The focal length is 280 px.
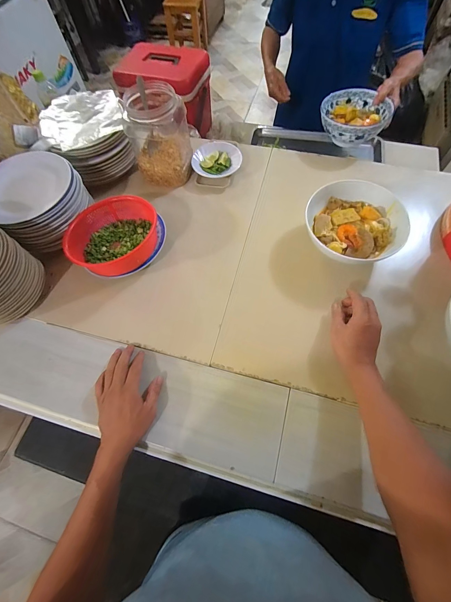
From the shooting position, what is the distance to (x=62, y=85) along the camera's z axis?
195.5cm

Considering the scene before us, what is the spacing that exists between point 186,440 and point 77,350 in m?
0.281

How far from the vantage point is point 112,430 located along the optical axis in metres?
0.433

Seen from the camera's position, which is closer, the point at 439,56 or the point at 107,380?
the point at 107,380

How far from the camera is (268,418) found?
472 millimetres

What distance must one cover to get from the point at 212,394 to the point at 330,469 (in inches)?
8.69

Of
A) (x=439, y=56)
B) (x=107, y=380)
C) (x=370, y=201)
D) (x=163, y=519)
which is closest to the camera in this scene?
(x=107, y=380)

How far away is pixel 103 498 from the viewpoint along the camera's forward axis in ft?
1.298

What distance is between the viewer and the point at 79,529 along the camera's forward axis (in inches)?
14.70

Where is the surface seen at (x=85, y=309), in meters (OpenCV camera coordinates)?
(-0.292, 0.017, 0.576)

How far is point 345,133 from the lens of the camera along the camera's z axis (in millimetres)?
674

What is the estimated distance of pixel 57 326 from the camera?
0.574 m

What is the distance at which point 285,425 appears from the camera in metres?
0.465

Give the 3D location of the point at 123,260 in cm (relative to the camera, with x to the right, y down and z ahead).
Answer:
(-19.3, -7.7, 52.2)

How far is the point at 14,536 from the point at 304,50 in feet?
7.174

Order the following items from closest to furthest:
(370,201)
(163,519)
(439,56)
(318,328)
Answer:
(318,328), (370,201), (163,519), (439,56)

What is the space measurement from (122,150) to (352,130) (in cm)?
56.1

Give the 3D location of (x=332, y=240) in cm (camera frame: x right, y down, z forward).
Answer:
(21.8, -12.3, 56.1)

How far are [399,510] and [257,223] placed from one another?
0.543 metres

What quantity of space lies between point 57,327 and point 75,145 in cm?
40.1

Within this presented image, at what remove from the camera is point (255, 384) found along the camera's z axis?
1.619 ft

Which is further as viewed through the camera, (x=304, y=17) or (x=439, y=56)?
(x=439, y=56)

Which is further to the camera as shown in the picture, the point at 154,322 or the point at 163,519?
the point at 163,519
